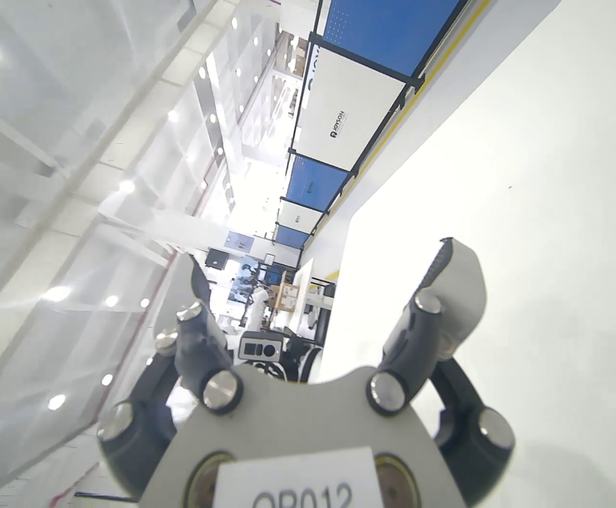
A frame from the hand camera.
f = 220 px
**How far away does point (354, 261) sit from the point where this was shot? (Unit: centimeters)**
64.6 centimeters

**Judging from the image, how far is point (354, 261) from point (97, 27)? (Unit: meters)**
4.159 meters

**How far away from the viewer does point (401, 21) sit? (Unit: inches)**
63.4 inches

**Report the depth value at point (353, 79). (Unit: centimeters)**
202.6 centimeters

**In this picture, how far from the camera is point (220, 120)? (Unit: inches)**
174.4 inches

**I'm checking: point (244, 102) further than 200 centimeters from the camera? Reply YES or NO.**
YES

